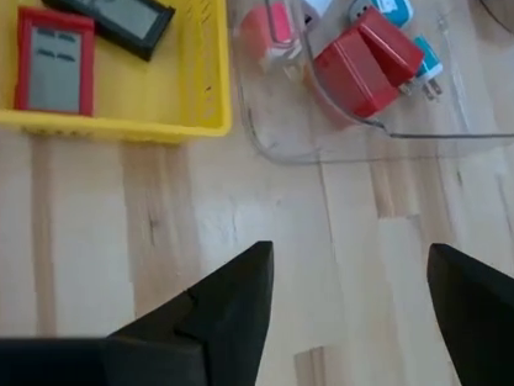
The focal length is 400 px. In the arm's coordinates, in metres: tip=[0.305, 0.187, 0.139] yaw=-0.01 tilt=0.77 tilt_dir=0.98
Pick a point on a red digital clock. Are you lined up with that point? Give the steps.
Red digital clock: at (56, 33)
Going straight down, the gripper lands at: (211, 280)
Offset right in the picture: about -0.099 m
Offset up in the picture: about 0.128 m
Picture right, in the arm's axes = (cos(yaw), sin(yaw)) = (cos(-0.01), sin(-0.01)) = (1.000, -0.010)
Picture up, in the arm's axes = (-sin(yaw), cos(yaw)) = (0.010, 1.000)
Move = offset right * picture right + offset up * picture up = -0.099 * (1.000, -0.010) + 0.128 * (0.010, 1.000) = (-0.098, 0.129) m
Goal = tip + move = (0.305, 0.187) + (-0.098, 0.129) = (0.207, 0.316) m
Length of the move = sqrt((-0.098)^2 + 0.129^2) = 0.162 m
Lined up (within 0.02 m)? 0.162 >= 0.02, so no
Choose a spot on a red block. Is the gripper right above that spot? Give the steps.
Red block: at (397, 53)
Going straight down, the gripper lands at: (211, 280)
Offset right in the picture: about 0.109 m
Offset up in the picture: about 0.161 m
Picture right, in the arm's axes = (cos(yaw), sin(yaw)) = (cos(-0.01), sin(-0.01)) = (1.000, -0.010)
Picture up, in the arm's axes = (-sin(yaw), cos(yaw)) = (0.010, 1.000)
Move = offset right * picture right + offset up * picture up = 0.109 * (1.000, -0.010) + 0.161 * (0.010, 1.000) = (0.111, 0.160) m
Goal = tip + move = (0.305, 0.187) + (0.111, 0.160) = (0.416, 0.347) m
Length of the move = sqrt(0.111^2 + 0.160^2) = 0.195 m
Lined up (within 0.02 m)? 0.195 >= 0.02, so no
